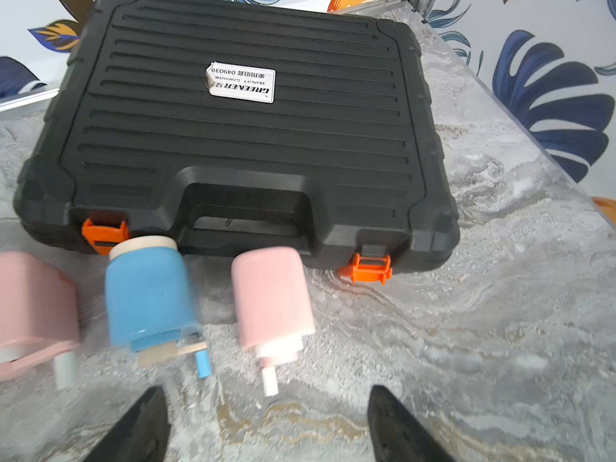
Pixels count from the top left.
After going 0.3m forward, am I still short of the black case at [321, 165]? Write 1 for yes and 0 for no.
0
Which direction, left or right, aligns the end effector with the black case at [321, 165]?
Right
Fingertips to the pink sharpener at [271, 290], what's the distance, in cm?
12.0cm
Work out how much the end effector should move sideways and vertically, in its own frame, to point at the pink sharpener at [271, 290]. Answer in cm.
Right: 0.1cm; down: 4.3cm
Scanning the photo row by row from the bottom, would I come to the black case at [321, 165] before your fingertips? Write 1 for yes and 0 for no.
0
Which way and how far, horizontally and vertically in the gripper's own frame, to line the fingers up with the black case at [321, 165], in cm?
Right: 4.5cm; up: 2.1cm
